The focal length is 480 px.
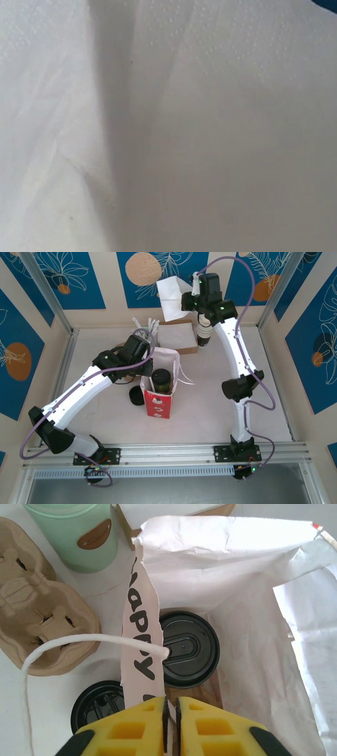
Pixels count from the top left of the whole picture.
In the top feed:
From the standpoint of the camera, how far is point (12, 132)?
121 millimetres

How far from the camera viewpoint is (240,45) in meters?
0.132

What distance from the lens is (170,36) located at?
0.408 ft

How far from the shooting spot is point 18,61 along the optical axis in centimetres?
12.6

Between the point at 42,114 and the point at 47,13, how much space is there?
0.088 ft

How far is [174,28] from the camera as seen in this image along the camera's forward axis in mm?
126

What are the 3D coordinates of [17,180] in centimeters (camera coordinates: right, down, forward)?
(-3.7, 1.3, 11.5)

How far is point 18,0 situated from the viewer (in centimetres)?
13.1

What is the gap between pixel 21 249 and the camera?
109 mm

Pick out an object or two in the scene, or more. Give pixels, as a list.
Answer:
- soft white napkin (177, 128)

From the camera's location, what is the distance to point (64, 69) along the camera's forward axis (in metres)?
0.114

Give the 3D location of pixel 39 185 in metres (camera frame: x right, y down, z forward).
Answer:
(-0.030, 0.014, 0.109)
